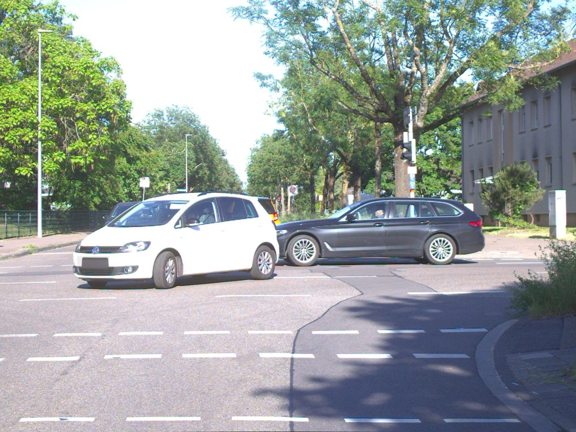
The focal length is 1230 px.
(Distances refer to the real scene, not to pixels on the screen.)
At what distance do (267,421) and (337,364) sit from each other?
2.86 m

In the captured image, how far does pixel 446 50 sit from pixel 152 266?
80.5ft

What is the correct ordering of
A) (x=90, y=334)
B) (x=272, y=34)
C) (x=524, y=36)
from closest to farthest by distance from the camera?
1. (x=90, y=334)
2. (x=272, y=34)
3. (x=524, y=36)

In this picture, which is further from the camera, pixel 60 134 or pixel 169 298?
pixel 60 134

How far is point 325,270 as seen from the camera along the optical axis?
2452 cm

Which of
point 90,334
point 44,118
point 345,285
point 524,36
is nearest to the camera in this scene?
point 90,334

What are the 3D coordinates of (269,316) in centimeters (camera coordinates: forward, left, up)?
(1515, 23, -123)

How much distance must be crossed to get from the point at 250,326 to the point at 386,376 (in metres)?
4.05

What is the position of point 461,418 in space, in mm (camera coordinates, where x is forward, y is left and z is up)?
(8487, -1189, -1380)

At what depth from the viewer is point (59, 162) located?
171ft

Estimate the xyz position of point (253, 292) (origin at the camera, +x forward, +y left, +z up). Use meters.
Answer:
(19.32, 0.53, -1.19)

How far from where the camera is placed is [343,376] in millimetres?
10363

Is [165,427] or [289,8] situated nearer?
[165,427]

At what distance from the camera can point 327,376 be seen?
10.4m

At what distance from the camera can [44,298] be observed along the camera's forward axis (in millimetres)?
18781

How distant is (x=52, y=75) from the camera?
51.6 m

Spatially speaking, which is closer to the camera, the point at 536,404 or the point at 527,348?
the point at 536,404

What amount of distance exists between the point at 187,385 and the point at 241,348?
2.31m

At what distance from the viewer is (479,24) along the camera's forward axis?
1359 inches

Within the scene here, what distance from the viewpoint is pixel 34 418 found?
835cm

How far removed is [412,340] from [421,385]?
285 centimetres

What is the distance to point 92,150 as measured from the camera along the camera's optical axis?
5382cm

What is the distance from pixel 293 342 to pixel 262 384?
109 inches
